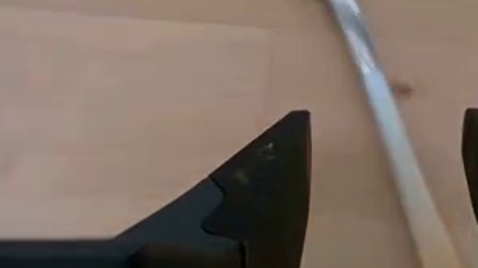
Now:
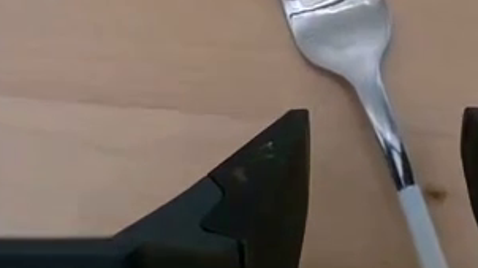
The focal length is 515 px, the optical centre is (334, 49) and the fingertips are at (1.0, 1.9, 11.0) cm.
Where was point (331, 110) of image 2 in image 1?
[306, 16]
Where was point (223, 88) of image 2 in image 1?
[209, 0]
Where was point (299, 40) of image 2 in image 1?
out of view
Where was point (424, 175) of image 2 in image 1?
[391, 72]
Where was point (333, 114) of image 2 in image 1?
[307, 20]
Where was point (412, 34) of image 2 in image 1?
out of view
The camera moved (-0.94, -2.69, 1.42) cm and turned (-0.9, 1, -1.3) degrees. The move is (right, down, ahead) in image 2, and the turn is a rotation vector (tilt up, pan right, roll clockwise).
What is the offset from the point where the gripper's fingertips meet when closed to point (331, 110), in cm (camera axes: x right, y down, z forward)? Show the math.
Same point in image 1: (306, 16)
Lens distortion: small
Without the rotation = (306, 16) rotated by (0.9, -1, 1.3) degrees = (298, 7)
Shift in y = 7 - 110 = -103 px
Pixels from centre = 7 - 49 = -42 px
Depth = (focal length * move down - pixels from centre * move ahead) / shift = (515 * (-2.69) - (-42) * 1.42) / (-103) = (-1385.35 - (-59.64)) / (-103) = -1325.71 / (-103) = 12.9 cm
Right of the camera = (x - centre x) * depth / focal length = (331 - 334) * 12.9 / 515 = -0.1 cm
Down from the camera = (y - centre y) * depth / focal length = (110 - 49) * 12.9 / 515 = 1.5 cm
Offset = (right, down, depth) - fingertips = (-0.1, 1.5, 12.9) - (1.0, 1.9, 11.0) = (-1.1, -0.4, 1.9) cm
Between the fingers? no
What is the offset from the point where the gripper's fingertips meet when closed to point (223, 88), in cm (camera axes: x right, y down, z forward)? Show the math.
Same point in image 1: (209, 0)
Lens distortion: small
Without the rotation = (209, 0) rotated by (0.9, -1, 1.3) degrees = (200, -11)
Shift in y = -11 - 88 = -99 px
Pixels from centre = -11 - 49 = -60 px
Depth = (focal length * move down - pixels from centre * move ahead) / shift = (515 * (-2.69) - (-60) * 1.42) / (-99) = (-1385.35 - (-85.2)) / (-99) = -1300.15 / (-99) = 13.1 cm
Right of the camera = (x - centre x) * depth / focal length = (223 - 334) * 13.1 / 515 = -2.8 cm
Down from the camera = (y - centre y) * depth / focal length = (88 - 49) * 13.1 / 515 = 1.0 cm
Offset = (right, down, depth) - fingertips = (-2.8, 1.0, 13.1) - (1.0, 1.9, 11.0) = (-3.8, -0.9, 2.1) cm
Between the fingers? no
